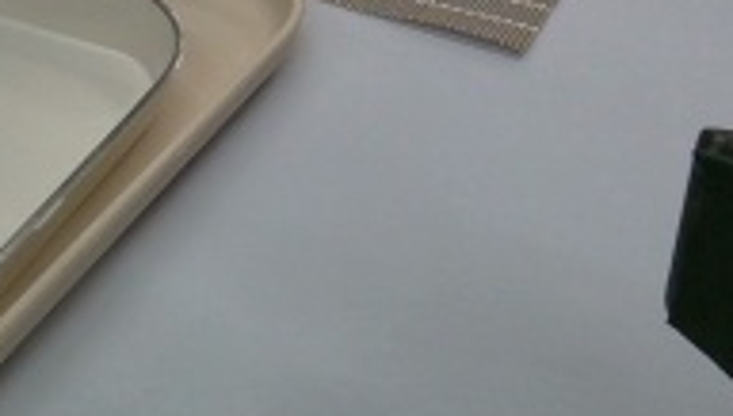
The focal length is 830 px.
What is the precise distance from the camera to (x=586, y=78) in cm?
22.8

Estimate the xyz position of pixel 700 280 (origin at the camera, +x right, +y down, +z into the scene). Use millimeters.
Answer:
(34, 7, 93)

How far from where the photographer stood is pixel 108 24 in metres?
0.221

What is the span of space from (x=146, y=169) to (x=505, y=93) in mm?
97

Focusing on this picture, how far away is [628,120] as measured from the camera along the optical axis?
0.217 metres

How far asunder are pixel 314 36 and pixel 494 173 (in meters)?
0.070

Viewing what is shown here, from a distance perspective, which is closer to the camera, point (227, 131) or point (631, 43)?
point (227, 131)

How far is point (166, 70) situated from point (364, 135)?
52 millimetres

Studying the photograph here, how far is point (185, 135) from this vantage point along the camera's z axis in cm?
18.7

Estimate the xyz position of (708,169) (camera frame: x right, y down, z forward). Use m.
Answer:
(0.034, -0.004, 0.090)

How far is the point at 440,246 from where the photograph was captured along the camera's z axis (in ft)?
0.610

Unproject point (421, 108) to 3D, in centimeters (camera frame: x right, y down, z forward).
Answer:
(1.4, -2.6, 21.7)

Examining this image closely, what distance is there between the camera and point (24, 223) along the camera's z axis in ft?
0.526

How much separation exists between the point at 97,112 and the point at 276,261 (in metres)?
0.065

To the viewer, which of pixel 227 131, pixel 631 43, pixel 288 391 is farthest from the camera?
pixel 631 43

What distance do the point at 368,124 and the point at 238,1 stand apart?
0.059 metres

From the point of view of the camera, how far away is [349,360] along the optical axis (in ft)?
0.539

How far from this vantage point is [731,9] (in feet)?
0.833

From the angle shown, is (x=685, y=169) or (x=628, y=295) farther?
(x=685, y=169)

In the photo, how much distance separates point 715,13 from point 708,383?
13.0cm

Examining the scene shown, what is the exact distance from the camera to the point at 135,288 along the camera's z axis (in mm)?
172

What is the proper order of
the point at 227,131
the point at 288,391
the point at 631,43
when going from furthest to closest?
the point at 631,43, the point at 227,131, the point at 288,391

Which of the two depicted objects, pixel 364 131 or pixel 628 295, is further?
pixel 364 131
